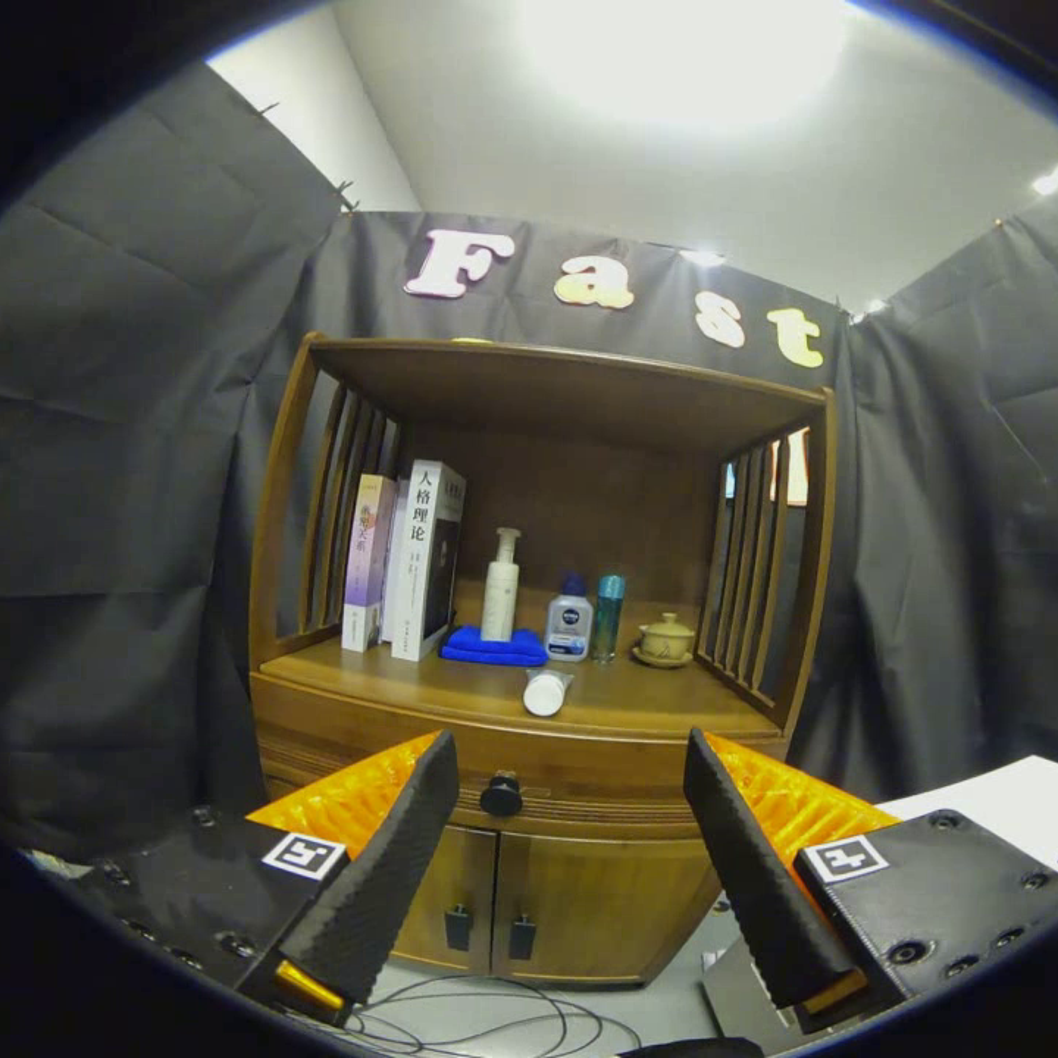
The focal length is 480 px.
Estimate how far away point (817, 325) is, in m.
1.434
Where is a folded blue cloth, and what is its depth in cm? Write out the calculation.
Pixel: (494, 647)
Edges: (445, 642), (546, 650)
Apparent size = √((546 - 445)² + (650 - 642)²) = 101 px
True size ≈ 13.0 cm
Distance = focal length · true size / apparent size = 480 · 13.0 / 101 = 61.8 cm
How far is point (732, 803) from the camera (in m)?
0.097
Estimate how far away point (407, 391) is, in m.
0.553
